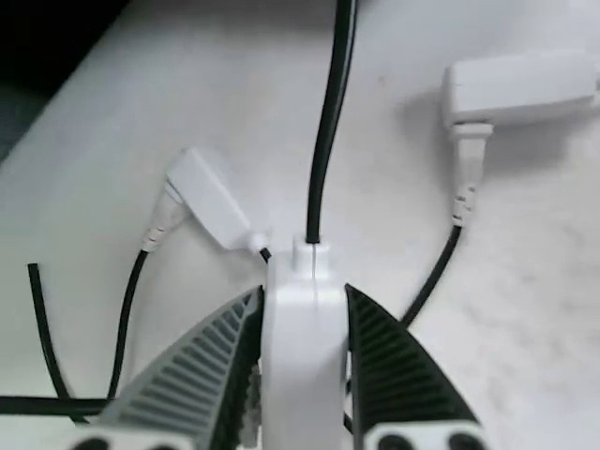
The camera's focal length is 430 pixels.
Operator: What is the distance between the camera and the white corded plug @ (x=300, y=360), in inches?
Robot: 4.2 in.
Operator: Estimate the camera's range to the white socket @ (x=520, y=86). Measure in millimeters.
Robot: 154 mm.
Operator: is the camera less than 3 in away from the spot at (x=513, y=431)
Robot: No.
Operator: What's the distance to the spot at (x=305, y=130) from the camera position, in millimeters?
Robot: 184 mm.
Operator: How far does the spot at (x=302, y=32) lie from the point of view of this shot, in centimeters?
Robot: 18.6 cm.
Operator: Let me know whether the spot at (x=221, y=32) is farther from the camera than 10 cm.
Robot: Yes.
